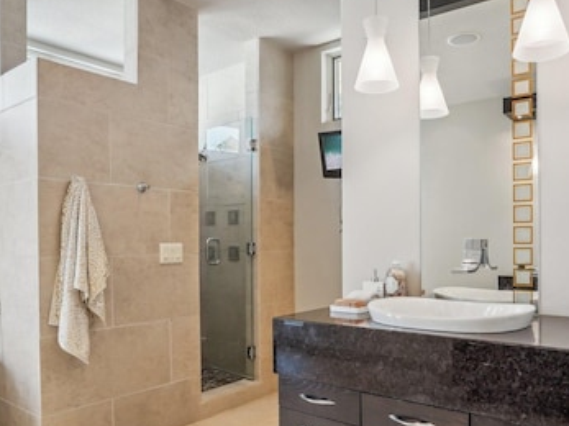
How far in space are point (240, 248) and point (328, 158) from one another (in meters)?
1.01

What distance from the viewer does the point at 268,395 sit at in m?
3.92

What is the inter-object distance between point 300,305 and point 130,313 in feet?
5.01

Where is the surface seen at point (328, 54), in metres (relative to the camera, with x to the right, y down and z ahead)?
(0.36, -1.26, 4.07)

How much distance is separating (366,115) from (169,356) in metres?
1.95

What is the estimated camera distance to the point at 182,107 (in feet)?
11.2

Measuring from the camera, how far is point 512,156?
6.87 ft

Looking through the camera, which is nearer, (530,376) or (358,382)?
(530,376)

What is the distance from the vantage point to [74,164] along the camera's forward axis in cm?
282

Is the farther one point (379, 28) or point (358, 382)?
point (379, 28)

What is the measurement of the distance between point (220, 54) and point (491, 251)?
299 centimetres

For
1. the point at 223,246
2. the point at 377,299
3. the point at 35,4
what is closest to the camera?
the point at 377,299

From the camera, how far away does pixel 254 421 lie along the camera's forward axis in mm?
3322

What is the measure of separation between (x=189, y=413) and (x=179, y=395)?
0.53 ft

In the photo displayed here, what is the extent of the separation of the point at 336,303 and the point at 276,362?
349 millimetres

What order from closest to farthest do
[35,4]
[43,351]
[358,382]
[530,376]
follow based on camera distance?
[530,376] < [358,382] < [43,351] < [35,4]

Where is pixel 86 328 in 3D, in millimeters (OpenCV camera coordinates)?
(-1067, 628, 2698)

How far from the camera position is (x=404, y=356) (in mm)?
1651

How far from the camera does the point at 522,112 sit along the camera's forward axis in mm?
2083

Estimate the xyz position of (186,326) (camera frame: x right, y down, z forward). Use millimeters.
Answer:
(-655, 767, 3321)

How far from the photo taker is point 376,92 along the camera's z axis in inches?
90.7

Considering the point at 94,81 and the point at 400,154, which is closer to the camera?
the point at 400,154

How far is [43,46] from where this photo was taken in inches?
161
